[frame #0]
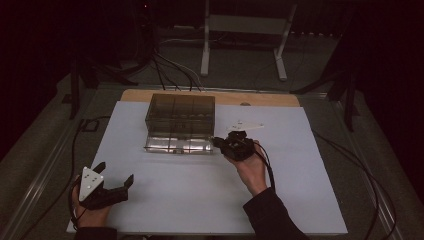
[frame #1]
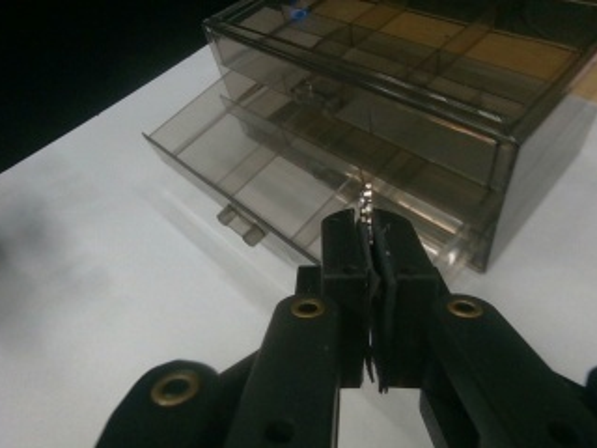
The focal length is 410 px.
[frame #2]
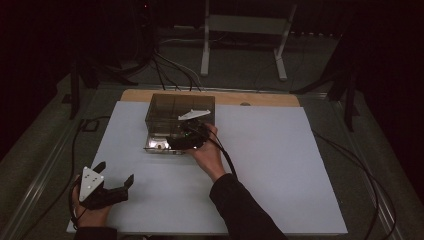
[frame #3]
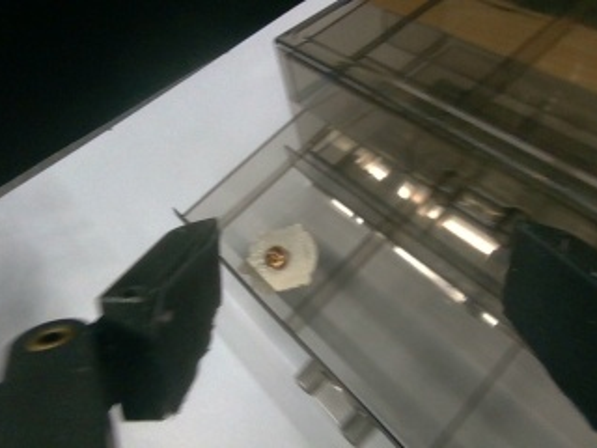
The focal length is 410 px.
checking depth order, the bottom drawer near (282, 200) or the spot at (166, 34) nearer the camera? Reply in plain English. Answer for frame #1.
Looking at the bottom drawer near (282, 200) and the spot at (166, 34), what sits nearer the lens is the bottom drawer near (282, 200).
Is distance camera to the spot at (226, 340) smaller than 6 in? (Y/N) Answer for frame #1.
N.
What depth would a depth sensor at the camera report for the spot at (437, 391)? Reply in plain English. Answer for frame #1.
The distance between the lens and the spot at (437, 391) is 2.9 in.
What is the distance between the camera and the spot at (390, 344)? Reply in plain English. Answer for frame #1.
In camera coordinates, the spot at (390, 344) has a depth of 3.1 in.
